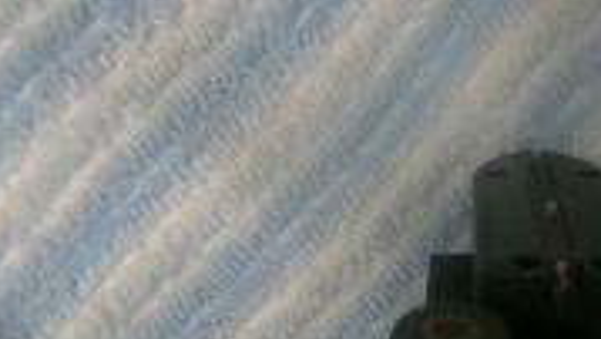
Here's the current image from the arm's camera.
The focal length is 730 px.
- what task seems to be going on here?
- it looks like a gripper is being held over a soft cloth, but the exact task isn't clear.
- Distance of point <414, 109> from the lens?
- ~11.1 cm
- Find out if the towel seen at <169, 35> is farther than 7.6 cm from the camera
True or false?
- True
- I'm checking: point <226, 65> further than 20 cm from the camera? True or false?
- False
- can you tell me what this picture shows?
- a fuzzy cloth with blue and off-white colouring fills most of the view, with part of a dark gripper at the lower right.
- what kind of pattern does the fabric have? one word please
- striped
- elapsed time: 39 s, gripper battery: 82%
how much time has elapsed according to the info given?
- the elapsed time is 39 s.
